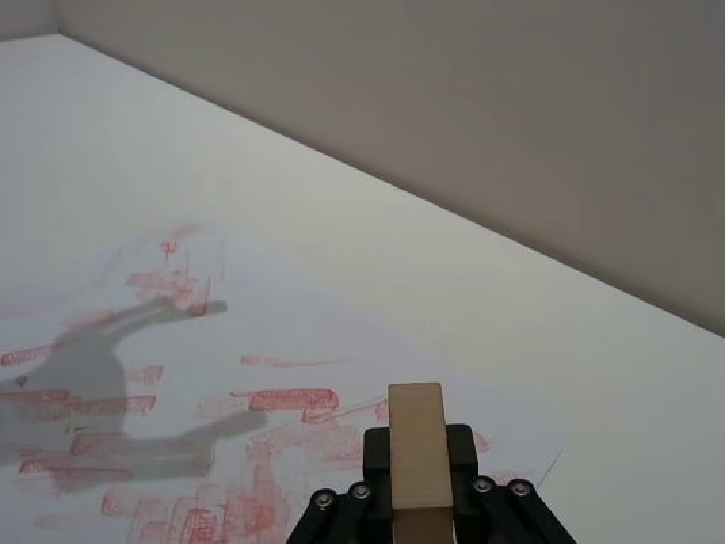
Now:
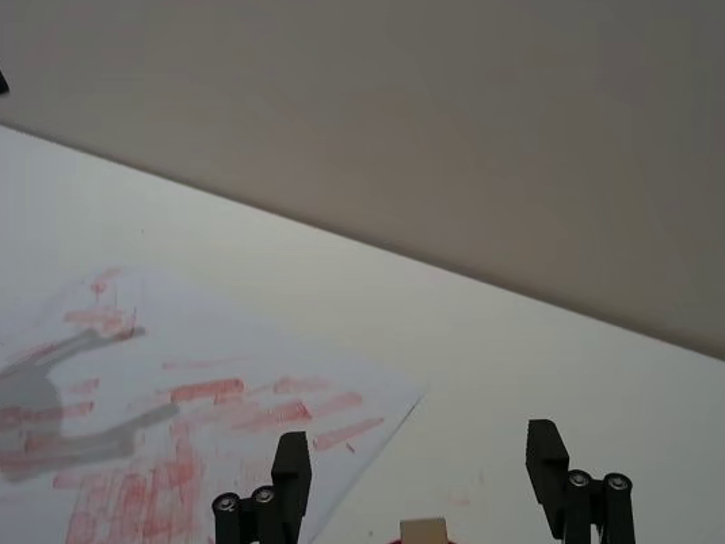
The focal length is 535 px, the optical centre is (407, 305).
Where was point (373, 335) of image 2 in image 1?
[496, 352]
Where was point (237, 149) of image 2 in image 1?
[340, 96]
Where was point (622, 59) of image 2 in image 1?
out of view
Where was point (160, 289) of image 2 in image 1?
[241, 257]
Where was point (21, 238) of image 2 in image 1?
[87, 173]
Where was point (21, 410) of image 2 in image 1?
[70, 395]
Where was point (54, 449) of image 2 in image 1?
[106, 457]
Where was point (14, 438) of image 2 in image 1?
[60, 434]
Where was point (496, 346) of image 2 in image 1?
[652, 388]
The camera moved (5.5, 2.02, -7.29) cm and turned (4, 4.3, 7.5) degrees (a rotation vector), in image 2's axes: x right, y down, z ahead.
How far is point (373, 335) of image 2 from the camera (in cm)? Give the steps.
In image 1: (496, 352)
Lens distortion: small
With the camera's turn undone = (496, 352) rotated by (-4, -4.3, -7.5) degrees = (464, 380)
Parallax in x = 464 - 373 = 91 px
Pixels from centre = 464 - 407 = 57 px
Depth = (focal length * move right - pixels from centre * move ahead) / parallax = (535 * 5.5 - 57 * (-7.29)) / 91 = (2942.5 - (-415.53)) / 91 = 3358.03 / 91 = 36.9 cm
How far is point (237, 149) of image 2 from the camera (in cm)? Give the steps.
In image 1: (340, 96)
Lens distortion: small
With the camera's turn undone = (340, 96) rotated by (-4, -4.3, -7.5) degrees = (277, 148)
Parallax in x = 277 - 237 = 40 px
Pixels from centre = 277 - 407 = -130 px
Depth = (focal length * move right - pixels from centre * move ahead) / parallax = (535 * 5.5 - (-130) * (-7.29)) / 40 = (2942.5 - 947.7) / 40 = 1994.8 / 40 = 49.9 cm
